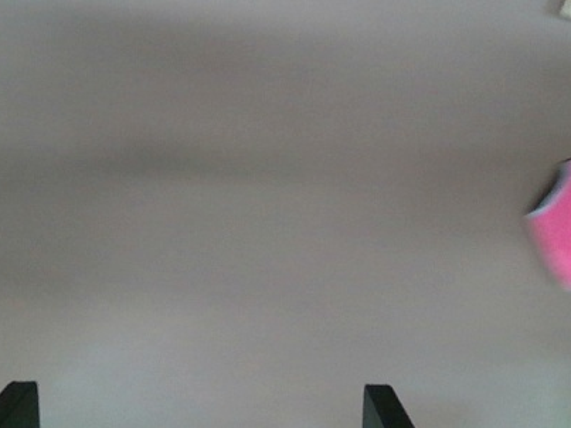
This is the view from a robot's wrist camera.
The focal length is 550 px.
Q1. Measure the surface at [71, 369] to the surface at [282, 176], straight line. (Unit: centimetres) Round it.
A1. I'd say 32 centimetres.

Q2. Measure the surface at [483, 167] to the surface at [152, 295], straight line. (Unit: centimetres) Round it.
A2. I'd say 36 centimetres.

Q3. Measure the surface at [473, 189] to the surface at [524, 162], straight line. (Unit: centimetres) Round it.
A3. I'd say 6 centimetres.

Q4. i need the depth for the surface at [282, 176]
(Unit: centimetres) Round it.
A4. Around 53 centimetres.

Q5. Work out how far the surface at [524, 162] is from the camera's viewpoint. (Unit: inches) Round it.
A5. Somewhere near 23 inches.

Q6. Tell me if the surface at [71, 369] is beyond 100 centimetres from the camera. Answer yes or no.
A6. no

